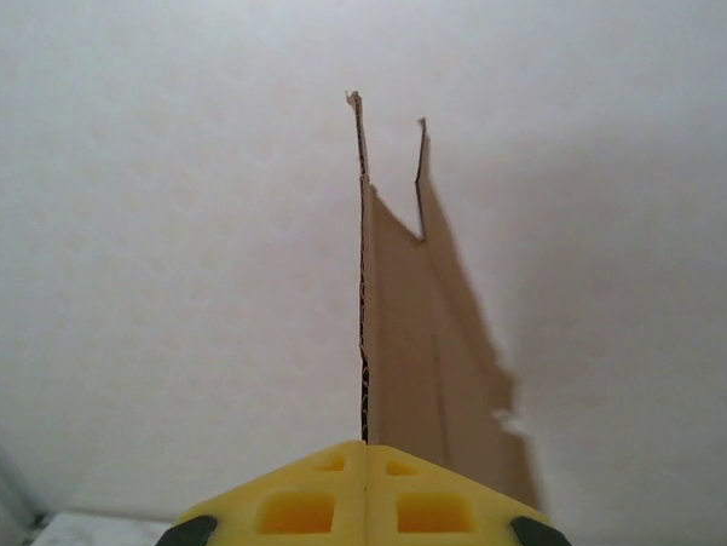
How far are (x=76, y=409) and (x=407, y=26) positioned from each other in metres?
0.683

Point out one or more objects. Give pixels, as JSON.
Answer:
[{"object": "box", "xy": [399, 340]}]

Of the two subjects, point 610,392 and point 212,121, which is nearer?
point 212,121

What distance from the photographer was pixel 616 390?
0.484m

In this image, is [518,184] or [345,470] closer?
[345,470]

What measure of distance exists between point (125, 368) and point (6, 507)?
0.479 meters

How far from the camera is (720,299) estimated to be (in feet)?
1.349

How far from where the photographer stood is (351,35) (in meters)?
0.365

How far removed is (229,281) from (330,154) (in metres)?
0.186

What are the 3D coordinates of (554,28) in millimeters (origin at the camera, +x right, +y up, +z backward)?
(134, 172, -336)

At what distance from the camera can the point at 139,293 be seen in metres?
0.546

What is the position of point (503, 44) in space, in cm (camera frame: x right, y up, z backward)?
(10.2, 16.6, -34.7)

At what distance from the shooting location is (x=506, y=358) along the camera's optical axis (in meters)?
0.489

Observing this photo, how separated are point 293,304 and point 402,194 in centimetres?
17.3

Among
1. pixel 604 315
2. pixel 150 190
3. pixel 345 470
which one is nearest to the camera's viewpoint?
pixel 345 470

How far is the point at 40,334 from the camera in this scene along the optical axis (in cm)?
62.0

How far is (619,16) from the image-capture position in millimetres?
325

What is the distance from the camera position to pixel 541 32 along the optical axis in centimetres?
33.9
